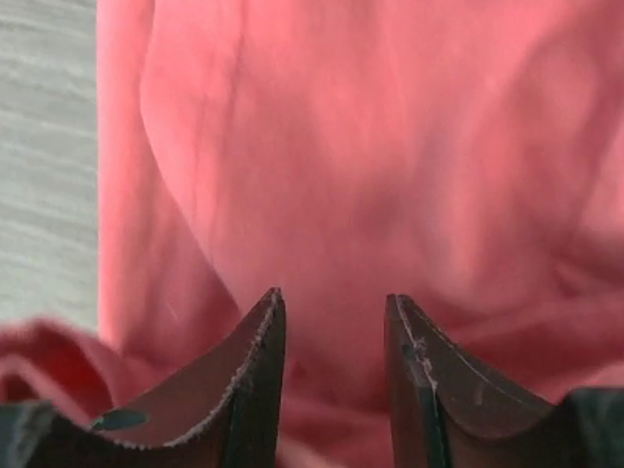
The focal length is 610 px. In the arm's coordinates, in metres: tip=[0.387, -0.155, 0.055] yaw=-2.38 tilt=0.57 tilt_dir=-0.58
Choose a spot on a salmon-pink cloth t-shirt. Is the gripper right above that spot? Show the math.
Salmon-pink cloth t-shirt: pixel (532, 97)
Where the gripper would land: (349, 278)
Offset right in the image ≈ 0.046 m
Offset up in the image ≈ 0.048 m
Image right, in the arm's axes = (cos(yaw), sin(yaw)) = (cos(-2.38), sin(-2.38)) = (-0.724, -0.690)
Image up, in the arm's axes = (-sin(yaw), cos(yaw)) = (0.690, -0.724)
Move = offset right · image right + offset up · image up = 0.046 · (-0.724, -0.690) + 0.048 · (0.690, -0.724) = (0.000, -0.066) m
Target = tip + move = (0.387, -0.155) + (0.000, -0.066) = (0.387, -0.221) m
Distance to move = √(0.000² + (-0.066)²) = 0.066 m
Lined up (within 0.02 m)? 0.066 ≥ 0.02, so no
